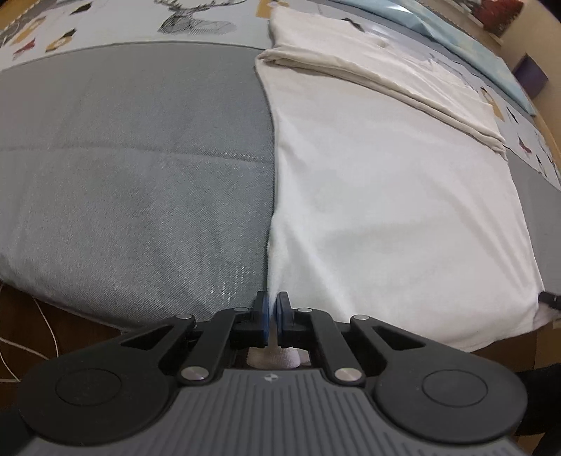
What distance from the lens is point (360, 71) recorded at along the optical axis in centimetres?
27.4

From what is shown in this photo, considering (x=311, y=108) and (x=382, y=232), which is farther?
(x=311, y=108)

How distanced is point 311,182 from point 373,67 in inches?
10.03

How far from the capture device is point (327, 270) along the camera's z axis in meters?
0.187

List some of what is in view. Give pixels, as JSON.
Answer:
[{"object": "sheet", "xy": [140, 21]}]

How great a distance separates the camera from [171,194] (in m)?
0.191

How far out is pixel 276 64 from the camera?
10.79 inches

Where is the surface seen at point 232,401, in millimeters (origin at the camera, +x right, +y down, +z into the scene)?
(-9, 38, 51)

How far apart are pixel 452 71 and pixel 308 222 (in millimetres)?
631

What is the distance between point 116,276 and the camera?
0.161 metres

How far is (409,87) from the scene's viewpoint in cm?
29.3

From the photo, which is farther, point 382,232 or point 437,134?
point 437,134

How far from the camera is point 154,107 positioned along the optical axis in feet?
0.713

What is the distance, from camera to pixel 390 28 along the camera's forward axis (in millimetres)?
442

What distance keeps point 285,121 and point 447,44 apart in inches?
29.74

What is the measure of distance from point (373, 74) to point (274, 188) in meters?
0.222

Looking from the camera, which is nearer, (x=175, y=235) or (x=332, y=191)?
(x=175, y=235)

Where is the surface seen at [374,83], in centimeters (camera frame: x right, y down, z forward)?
(13.3, -20.2, 28.5)
